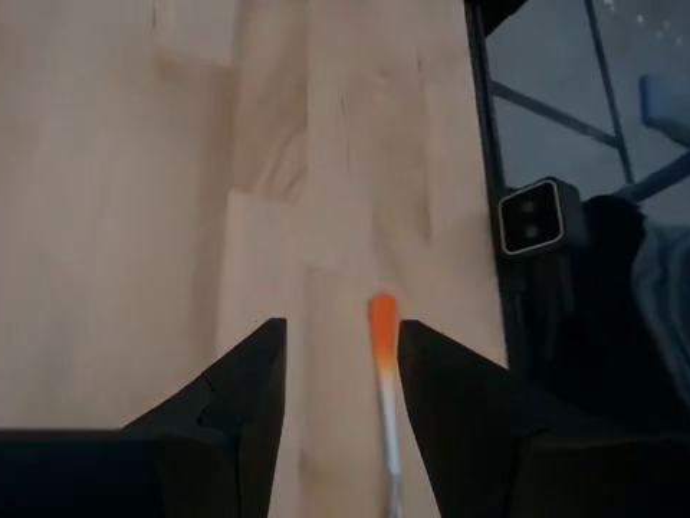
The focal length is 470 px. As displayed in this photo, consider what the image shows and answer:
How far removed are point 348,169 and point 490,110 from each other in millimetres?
165

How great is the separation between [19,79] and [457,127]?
11.31 inches

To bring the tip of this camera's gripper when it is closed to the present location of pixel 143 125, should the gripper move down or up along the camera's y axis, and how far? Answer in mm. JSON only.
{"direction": "up", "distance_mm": 89}

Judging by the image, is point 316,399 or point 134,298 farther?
point 316,399

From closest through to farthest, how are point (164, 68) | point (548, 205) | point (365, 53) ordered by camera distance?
point (164, 68) → point (548, 205) → point (365, 53)

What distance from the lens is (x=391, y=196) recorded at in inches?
12.17

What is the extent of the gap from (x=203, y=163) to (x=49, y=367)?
124 mm

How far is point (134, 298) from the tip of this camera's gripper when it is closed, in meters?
0.138

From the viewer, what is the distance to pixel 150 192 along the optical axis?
0.740ft

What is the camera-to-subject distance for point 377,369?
0.866 feet

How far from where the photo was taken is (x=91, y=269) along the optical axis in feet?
0.659

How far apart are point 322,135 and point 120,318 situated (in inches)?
6.46

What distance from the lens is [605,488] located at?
46 millimetres

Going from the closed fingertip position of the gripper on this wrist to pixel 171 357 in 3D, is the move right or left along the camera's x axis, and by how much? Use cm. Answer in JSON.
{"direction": "left", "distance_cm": 8.1}

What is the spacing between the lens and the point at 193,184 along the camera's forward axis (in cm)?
23.9

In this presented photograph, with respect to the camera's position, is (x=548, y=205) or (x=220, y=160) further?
(x=548, y=205)

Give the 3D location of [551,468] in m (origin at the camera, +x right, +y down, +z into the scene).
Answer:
(0.023, 0.024, 0.054)

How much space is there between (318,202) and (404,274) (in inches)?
2.78

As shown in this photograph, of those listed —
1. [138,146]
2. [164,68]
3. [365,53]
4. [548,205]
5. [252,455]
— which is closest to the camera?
[252,455]

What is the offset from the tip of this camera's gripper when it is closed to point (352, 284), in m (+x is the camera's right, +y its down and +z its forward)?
(0.003, -0.005, 0.163)

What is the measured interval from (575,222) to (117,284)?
0.274m

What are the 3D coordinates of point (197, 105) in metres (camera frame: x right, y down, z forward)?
(-0.082, -0.085, 0.253)

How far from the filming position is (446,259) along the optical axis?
1.044 feet

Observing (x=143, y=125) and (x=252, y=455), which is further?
(x=143, y=125)

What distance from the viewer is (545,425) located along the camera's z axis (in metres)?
0.062

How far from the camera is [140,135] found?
23.1 cm

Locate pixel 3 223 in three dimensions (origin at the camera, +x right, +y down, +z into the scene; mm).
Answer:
(-147, -15, 188)
